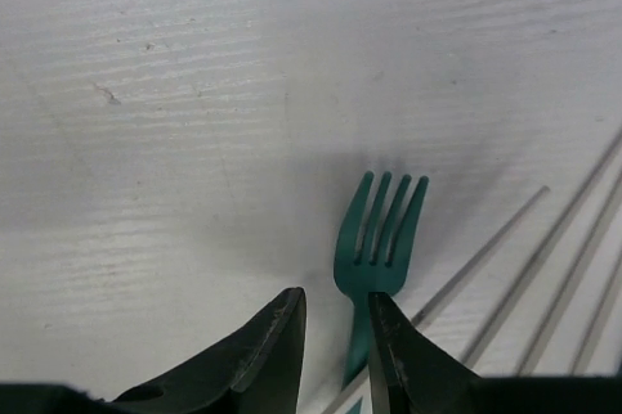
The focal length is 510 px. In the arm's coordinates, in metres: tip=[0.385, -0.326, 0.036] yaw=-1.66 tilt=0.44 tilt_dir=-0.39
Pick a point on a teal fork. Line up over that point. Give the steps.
Teal fork: pixel (379, 229)
Going straight down, the gripper lands at: (333, 289)
Error right in the picture ≈ 0.014 m
Error up in the picture ≈ 0.019 m
Picture right, in the arm's axes = (cos(yaw), sin(yaw)) = (cos(-1.66), sin(-1.66)) = (-0.089, -0.996)
Picture up, in the arm's axes = (-sin(yaw), cos(yaw)) = (0.996, -0.089)
Move = error right · picture right + error up · picture up = 0.014 · (-0.089, -0.996) + 0.019 · (0.996, -0.089) = (0.018, -0.016) m
New position = tip + move = (0.385, -0.326) + (0.018, -0.016) = (0.403, -0.342) m
Distance to move = √(0.018² + (-0.016)²) = 0.024 m
Lined up to begin with (within 0.02 m)? 0.024 ≥ 0.02, so no
